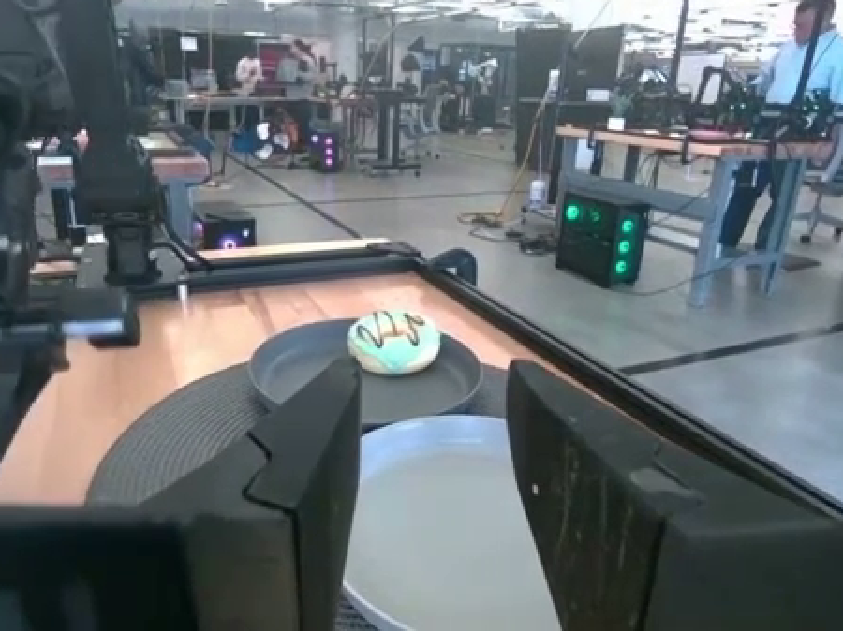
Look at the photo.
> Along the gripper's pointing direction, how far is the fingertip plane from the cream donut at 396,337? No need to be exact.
15 inches
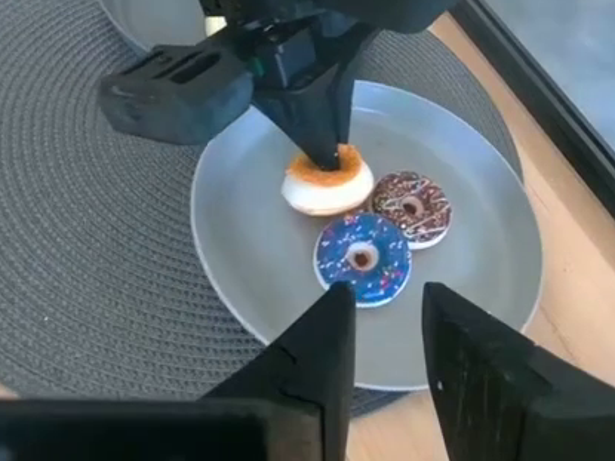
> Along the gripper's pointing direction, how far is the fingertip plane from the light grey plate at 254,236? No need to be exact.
6 inches
